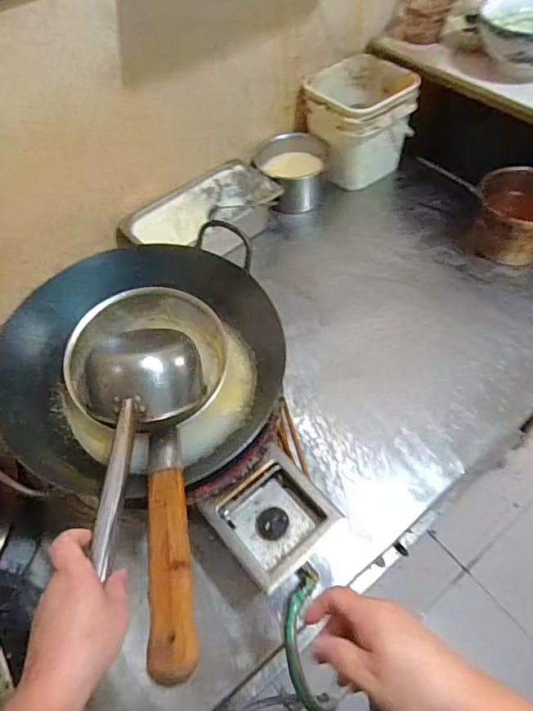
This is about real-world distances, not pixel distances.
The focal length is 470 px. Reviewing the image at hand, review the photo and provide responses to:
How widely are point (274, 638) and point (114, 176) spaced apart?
86.1 centimetres

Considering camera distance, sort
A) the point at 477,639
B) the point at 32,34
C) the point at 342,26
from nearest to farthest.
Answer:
the point at 32,34
the point at 342,26
the point at 477,639

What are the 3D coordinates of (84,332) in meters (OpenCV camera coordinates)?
(-0.276, -0.035, 0.719)

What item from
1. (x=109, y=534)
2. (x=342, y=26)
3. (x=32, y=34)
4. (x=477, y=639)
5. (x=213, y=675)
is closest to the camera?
(x=109, y=534)

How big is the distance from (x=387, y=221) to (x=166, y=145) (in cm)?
51.3

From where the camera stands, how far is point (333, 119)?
1.041 meters

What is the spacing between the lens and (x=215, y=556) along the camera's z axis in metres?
0.697

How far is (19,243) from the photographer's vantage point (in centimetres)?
90.9

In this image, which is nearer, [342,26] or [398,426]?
[398,426]

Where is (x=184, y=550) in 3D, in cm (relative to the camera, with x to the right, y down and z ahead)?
(-7.6, 18.0, 43.8)

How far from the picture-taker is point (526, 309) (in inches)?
35.89

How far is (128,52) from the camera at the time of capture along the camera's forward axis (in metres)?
0.820

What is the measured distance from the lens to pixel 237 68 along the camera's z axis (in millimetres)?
964

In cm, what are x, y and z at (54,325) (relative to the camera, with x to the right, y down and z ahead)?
(-32.0, -4.5, 71.6)

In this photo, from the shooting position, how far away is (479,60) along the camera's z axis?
102.5 centimetres

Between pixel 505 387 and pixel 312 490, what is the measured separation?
0.425 meters

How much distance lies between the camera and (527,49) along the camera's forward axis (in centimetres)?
89.6

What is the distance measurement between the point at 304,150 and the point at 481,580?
1.260 meters

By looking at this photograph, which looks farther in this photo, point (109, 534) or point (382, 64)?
point (382, 64)

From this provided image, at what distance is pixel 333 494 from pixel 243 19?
880mm

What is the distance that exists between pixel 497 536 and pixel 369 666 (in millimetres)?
1235

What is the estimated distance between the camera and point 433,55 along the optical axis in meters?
1.036

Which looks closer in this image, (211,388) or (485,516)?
(211,388)
